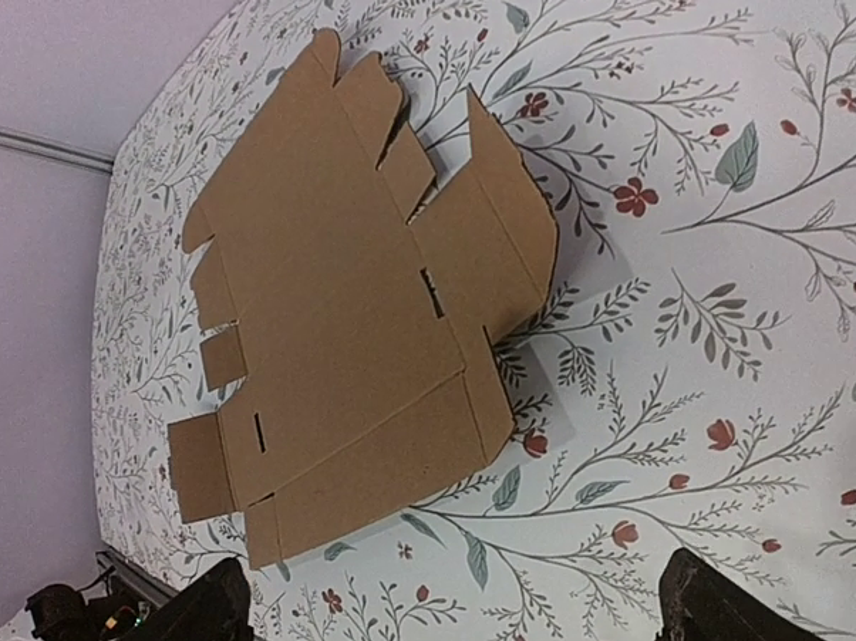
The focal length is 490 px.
Along the image's horizontal axis, which side of the cardboard at [359, 309] do the jaws fall on?

Right

If the gripper travels 400 mm the way it's pointing, do its fingertips stop short of the point level with the cardboard at [359, 309]?

No

